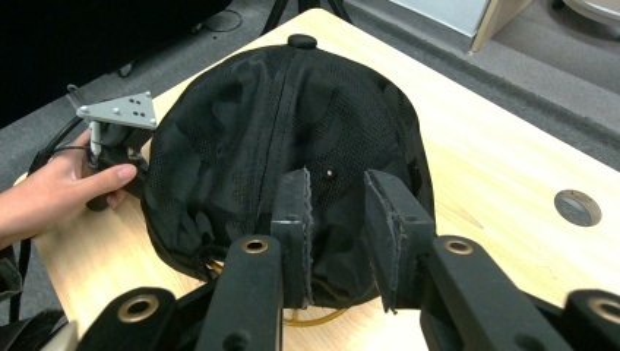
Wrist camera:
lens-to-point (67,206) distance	32.6 cm
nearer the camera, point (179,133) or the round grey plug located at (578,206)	Point (179,133)
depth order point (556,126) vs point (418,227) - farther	Point (556,126)
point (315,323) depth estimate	33.1 cm
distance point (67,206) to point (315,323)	28.4 cm
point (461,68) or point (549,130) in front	Point (549,130)
